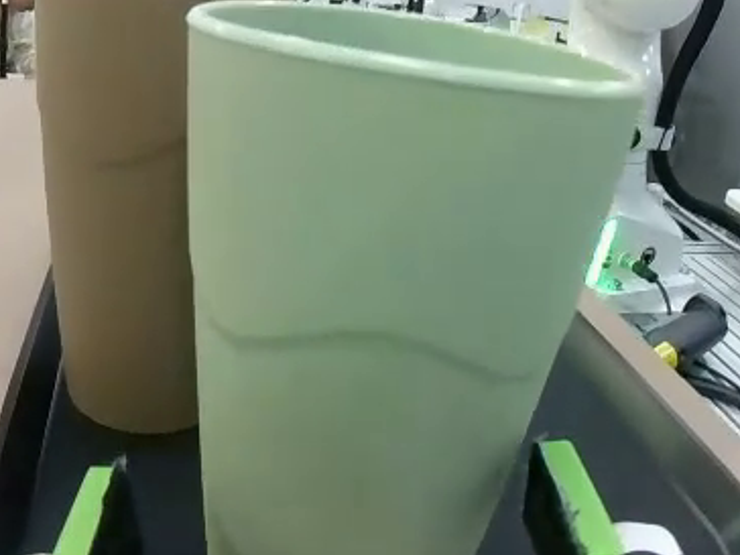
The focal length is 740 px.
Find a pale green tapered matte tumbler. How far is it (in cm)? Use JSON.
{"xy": [401, 175], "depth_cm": 9.8}
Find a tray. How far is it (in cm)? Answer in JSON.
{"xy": [653, 474], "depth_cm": 25.4}
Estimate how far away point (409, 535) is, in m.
0.13
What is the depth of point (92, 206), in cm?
20.1
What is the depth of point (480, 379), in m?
0.12
